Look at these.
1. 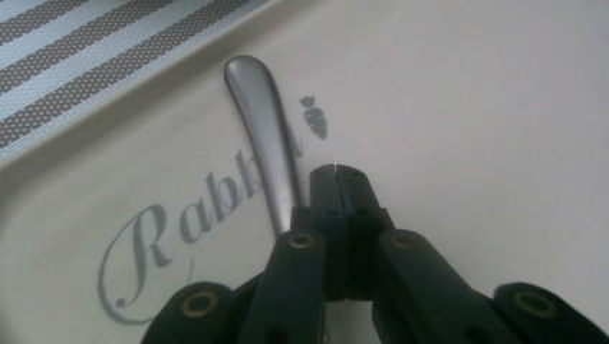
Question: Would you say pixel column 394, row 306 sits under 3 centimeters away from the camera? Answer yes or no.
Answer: No

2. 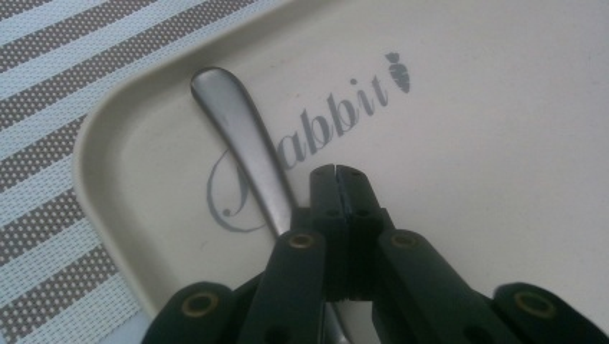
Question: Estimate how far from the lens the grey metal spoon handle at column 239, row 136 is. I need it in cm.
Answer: 11.2

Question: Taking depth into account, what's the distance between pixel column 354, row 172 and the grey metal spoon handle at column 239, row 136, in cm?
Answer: 4.5

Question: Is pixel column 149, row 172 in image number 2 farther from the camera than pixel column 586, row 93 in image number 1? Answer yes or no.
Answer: No

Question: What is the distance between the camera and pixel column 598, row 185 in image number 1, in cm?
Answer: 12.7

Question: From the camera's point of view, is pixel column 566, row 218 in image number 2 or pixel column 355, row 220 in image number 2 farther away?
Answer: pixel column 566, row 218 in image number 2

